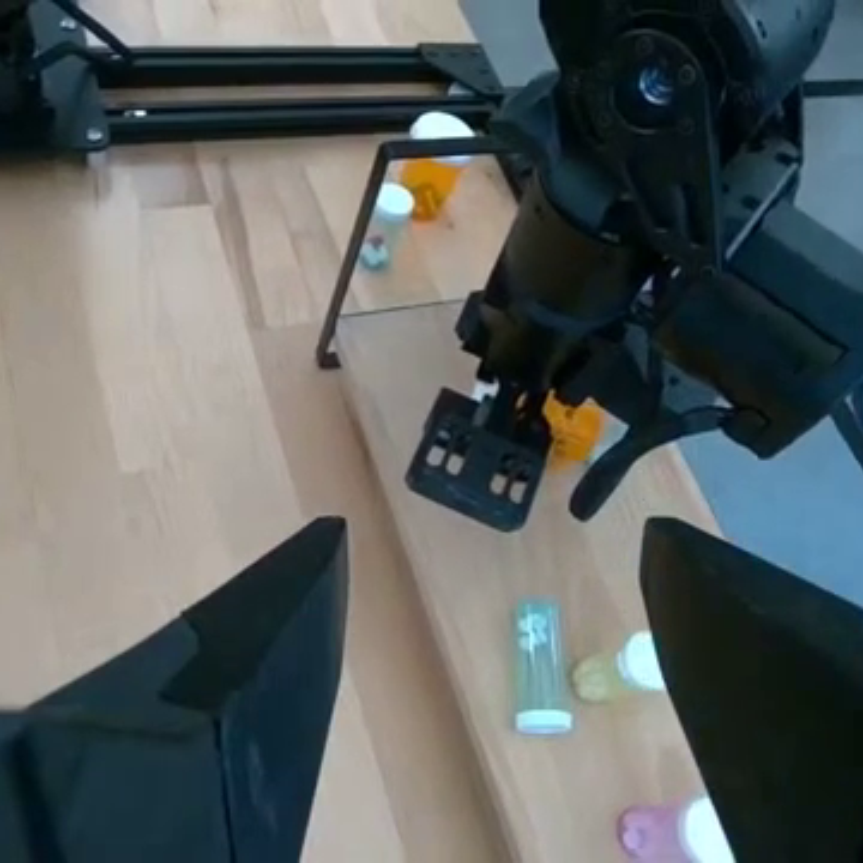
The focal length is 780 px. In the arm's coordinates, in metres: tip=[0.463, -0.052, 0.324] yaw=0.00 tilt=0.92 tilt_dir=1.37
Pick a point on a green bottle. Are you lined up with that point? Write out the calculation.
Green bottle: at (538, 665)
Where the gripper would land if lowered vertically: (266, 786)
Offset right in the picture ~ 0.130 m
Offset up in the picture ~ 0.057 m
Picture right, in the arm's axes = (cos(yaw), sin(yaw)) = (cos(0.00), sin(0.00)) = (1.000, 0.000)
Picture up, in the arm's axes = (-sin(yaw), cos(yaw)) = (0.000, 1.000)
Move = offset right * picture right + offset up * picture up = 0.130 * (1.000, 0.000) + 0.057 * (0.000, 1.000) = (0.130, 0.057) m
Goal = tip + move = (0.463, -0.052) + (0.130, 0.057) = (0.593, 0.005) m
Length of the move = sqrt(0.130**2 + 0.057**2) = 0.142 m
Lined up (within 0.02 m)? 0.142 >= 0.02, so no
